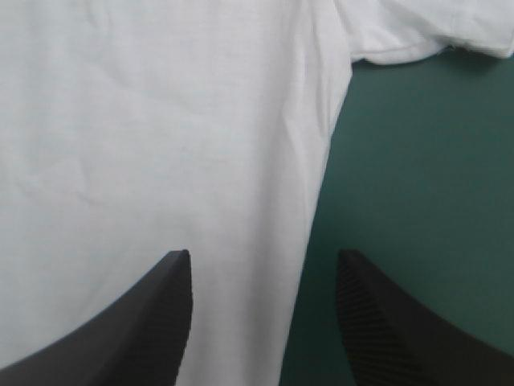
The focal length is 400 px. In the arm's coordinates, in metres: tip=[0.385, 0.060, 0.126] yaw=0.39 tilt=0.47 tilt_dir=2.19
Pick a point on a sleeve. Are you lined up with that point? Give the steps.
Sleeve: pixel (433, 33)
Where the gripper would land: (271, 260)
Offset right in the picture ≈ 0.068 m
Offset up in the picture ≈ 0.101 m
Picture right, in the arm's axes = (cos(yaw), sin(yaw)) = (cos(0.39), sin(0.39)) = (0.925, 0.380)
Picture up, in the arm's axes = (-sin(yaw), cos(yaw)) = (-0.380, 0.925)
Move = offset right * picture right + offset up * picture up = 0.068 * (0.925, 0.380) + 0.101 * (-0.380, 0.925) = (0.025, 0.119) m
Goal = tip + move = (0.385, 0.060) + (0.025, 0.119) = (0.410, 0.179) m
Distance to move = sqrt(0.025^2 + 0.119^2) = 0.122 m
Lined up (within 0.02 m)? 0.122 >= 0.02, so no
